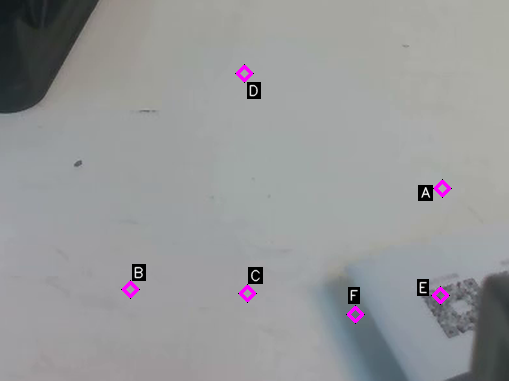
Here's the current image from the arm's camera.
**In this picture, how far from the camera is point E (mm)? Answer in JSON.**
{"estimate_mm": 275}

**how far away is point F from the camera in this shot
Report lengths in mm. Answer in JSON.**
{"estimate_mm": 281}

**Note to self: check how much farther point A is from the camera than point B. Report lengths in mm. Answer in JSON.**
{"estimate_mm": 44}

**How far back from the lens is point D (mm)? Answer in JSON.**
{"estimate_mm": 397}

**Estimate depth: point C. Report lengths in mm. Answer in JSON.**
{"estimate_mm": 287}

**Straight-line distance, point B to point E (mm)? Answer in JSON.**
{"estimate_mm": 111}

